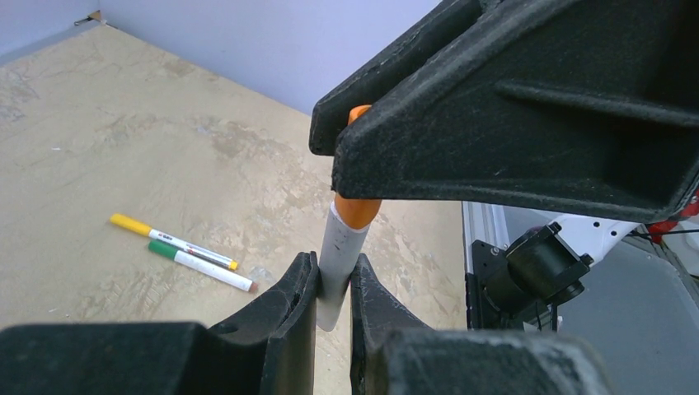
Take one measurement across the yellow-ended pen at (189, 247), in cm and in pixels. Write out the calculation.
Real span: about 14.2 cm
Endpoints: (111, 216), (236, 267)
Span in the image = sqrt((236 - 111)^2 + (267 - 216)^2) = 135 px
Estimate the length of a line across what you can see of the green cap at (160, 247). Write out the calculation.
Real span: about 3.0 cm
Endpoints: (149, 243), (176, 254)
Span in the image = sqrt((176 - 149)^2 + (254 - 243)^2) = 29 px
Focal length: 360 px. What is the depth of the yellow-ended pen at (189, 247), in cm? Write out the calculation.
Distance = focal length * real span / span in the image = 360 * 14.2 / 135 = 37.9 cm
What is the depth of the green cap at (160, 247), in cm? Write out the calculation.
Distance = focal length * real span / span in the image = 360 * 3.0 / 29 = 37.2 cm
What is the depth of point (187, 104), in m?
0.553
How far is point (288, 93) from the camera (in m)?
0.676
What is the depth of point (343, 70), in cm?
63.1
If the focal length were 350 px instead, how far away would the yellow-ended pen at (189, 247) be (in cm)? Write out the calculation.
Distance = focal length * real span / span in the image = 350 * 14.2 / 135 = 36.8 cm
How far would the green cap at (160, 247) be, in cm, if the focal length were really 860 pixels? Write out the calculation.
Distance = focal length * real span / span in the image = 860 * 3.0 / 29 = 89.0 cm
